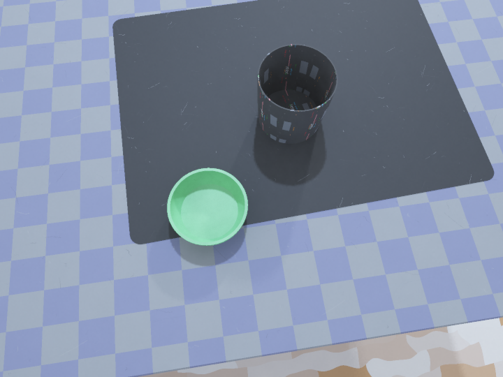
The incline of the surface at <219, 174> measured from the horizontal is 75°.
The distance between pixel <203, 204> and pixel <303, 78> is 238 millimetres.
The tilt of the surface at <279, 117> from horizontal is 88°.
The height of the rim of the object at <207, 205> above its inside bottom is 27 millimetres.
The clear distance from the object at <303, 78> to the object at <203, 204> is 90 millimetres.
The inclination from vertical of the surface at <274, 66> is 2°.
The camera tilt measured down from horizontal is 71°.
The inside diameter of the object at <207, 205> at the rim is 98 millimetres.
